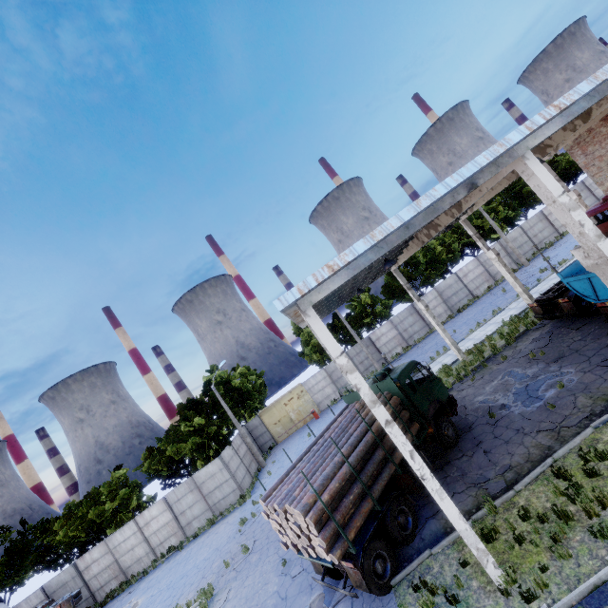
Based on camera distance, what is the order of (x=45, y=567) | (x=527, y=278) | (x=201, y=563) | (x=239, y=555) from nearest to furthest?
(x=239, y=555)
(x=201, y=563)
(x=527, y=278)
(x=45, y=567)

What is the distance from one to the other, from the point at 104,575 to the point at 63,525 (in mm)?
5865

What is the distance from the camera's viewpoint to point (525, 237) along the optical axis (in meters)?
34.2

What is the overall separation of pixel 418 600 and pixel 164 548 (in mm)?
24514

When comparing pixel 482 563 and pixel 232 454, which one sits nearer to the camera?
pixel 482 563

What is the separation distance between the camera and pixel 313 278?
7.10m

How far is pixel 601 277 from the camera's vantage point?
316 inches

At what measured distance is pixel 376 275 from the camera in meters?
18.9

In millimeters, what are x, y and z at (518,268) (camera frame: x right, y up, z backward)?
(23651, 3933, -33562)

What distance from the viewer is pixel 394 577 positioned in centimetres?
875

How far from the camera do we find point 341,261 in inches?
280

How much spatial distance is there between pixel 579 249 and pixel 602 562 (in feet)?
23.2

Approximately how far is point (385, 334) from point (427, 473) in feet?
89.0

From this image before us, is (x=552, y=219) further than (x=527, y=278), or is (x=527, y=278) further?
(x=552, y=219)

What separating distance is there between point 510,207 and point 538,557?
39959mm

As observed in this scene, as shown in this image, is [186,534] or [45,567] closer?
[186,534]

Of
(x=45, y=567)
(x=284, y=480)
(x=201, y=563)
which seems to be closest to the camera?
(x=284, y=480)

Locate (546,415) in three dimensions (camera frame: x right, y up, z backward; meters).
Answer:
(8.64, -3.97, -10.82)

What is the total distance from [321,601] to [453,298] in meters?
30.6

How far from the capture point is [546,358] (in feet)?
45.8

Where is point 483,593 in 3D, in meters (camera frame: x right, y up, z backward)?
(4.15, -6.71, -7.05)

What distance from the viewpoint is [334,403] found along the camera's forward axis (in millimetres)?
32094

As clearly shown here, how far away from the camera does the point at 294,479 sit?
1041cm
